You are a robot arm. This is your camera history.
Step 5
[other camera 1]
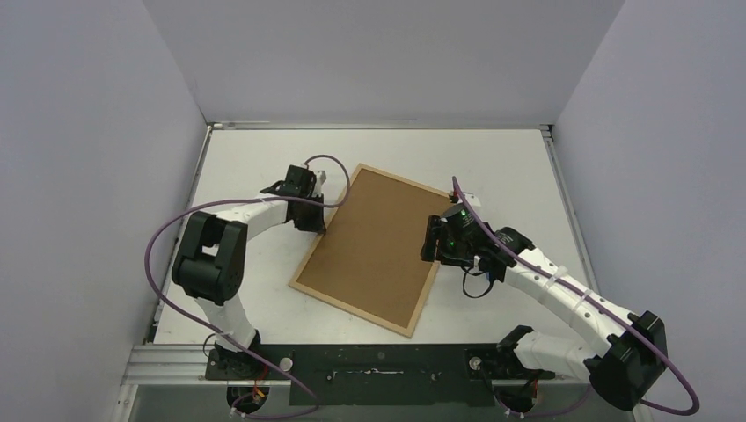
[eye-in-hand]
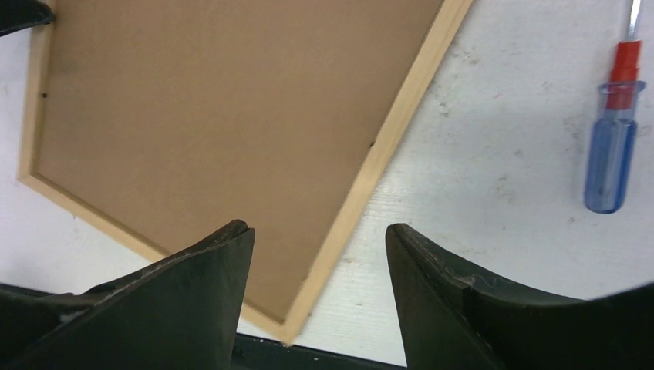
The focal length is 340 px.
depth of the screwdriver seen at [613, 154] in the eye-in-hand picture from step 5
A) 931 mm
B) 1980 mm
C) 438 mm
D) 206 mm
D)
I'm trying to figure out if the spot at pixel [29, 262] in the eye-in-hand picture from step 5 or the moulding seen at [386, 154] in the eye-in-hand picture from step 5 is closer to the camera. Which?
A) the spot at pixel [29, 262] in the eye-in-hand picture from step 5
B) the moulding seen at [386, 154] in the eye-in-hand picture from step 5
B)
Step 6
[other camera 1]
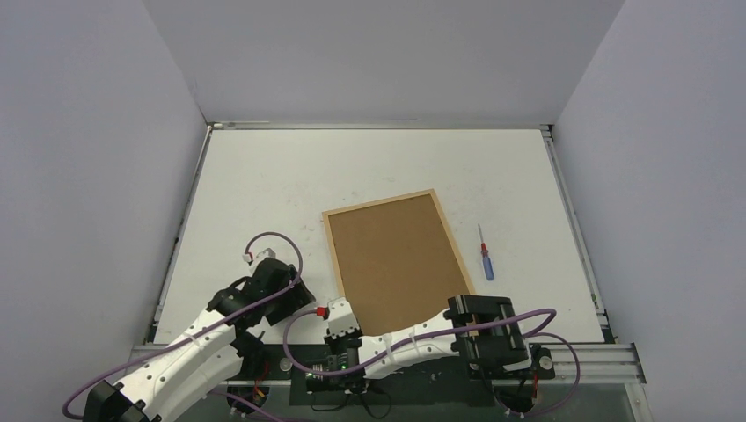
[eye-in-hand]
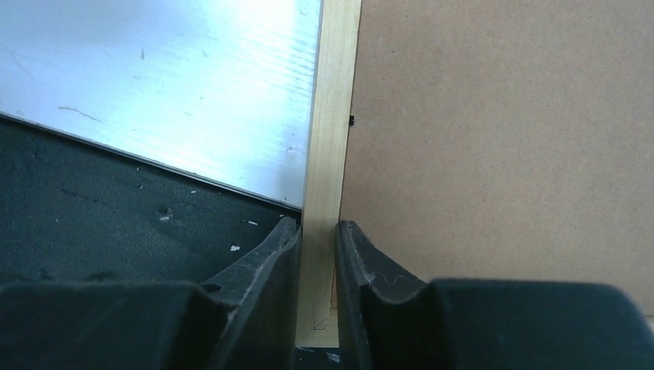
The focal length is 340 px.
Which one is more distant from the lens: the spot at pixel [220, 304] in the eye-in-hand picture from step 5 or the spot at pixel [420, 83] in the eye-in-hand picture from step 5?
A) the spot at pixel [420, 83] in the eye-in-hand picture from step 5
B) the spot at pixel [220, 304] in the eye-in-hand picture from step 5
A)
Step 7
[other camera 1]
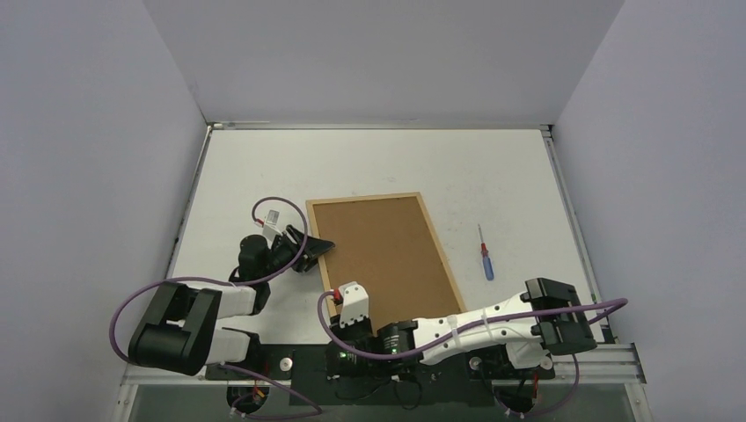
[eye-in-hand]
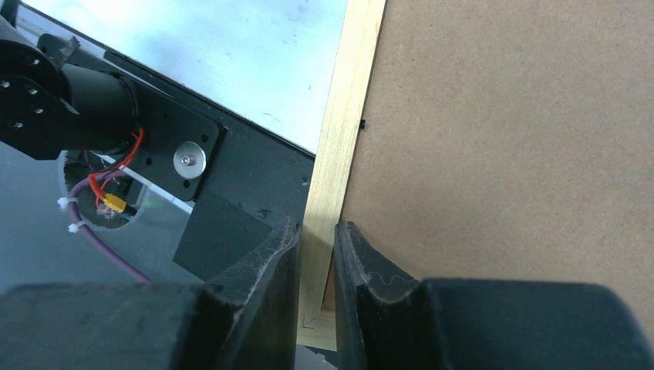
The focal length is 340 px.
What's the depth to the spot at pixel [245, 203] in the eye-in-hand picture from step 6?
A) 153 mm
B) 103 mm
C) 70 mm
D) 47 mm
A)
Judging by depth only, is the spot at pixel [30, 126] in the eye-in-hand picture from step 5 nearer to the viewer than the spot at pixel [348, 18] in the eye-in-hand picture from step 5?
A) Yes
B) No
B)
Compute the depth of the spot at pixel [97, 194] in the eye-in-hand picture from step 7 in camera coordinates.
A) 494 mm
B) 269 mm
B)
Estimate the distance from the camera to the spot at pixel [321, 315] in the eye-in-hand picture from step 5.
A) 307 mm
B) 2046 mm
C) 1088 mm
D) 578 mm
A)
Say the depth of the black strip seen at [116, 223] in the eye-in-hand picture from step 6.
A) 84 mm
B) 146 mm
B)
